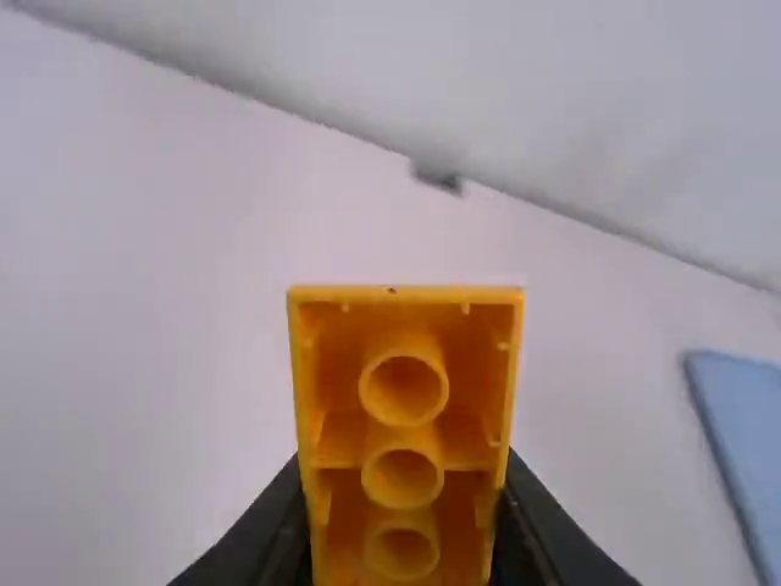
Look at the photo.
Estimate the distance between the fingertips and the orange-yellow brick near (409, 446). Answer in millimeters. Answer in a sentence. The orange-yellow brick near (409, 446) sits 25 millimeters from the gripper's fingertips.
